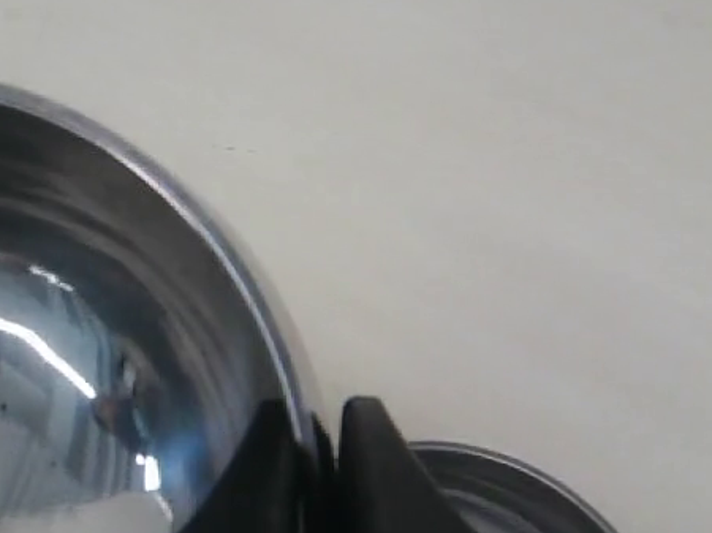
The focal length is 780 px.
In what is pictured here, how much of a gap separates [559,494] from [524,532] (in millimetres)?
17

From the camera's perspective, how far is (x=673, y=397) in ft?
0.98

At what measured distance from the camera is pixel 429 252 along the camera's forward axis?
1.019 feet

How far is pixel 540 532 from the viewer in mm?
221

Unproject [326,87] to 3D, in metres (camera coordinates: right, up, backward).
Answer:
(-0.012, 0.075, -0.326)

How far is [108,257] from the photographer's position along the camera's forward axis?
0.14 metres

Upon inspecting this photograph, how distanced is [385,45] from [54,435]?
23.5cm

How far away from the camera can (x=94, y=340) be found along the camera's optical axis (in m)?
0.15

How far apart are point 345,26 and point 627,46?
0.12 meters

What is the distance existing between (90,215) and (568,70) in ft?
0.80

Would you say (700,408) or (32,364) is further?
(700,408)

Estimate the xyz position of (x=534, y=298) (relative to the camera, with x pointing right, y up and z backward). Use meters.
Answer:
(0.069, -0.012, -0.307)

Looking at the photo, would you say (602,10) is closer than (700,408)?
No

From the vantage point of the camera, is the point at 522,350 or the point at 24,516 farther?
the point at 522,350

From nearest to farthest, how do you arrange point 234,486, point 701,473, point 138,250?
1. point 234,486
2. point 138,250
3. point 701,473

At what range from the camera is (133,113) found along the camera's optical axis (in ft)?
1.06

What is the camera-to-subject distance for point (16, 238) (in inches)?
5.69

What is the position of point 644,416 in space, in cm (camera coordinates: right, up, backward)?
(10.7, -5.6, -29.8)

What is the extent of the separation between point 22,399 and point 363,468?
81mm

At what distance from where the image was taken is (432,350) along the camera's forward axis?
0.30m

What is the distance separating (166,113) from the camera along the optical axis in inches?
12.70

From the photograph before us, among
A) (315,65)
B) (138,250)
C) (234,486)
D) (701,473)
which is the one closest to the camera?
(234,486)

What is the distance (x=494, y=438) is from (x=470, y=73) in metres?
0.15
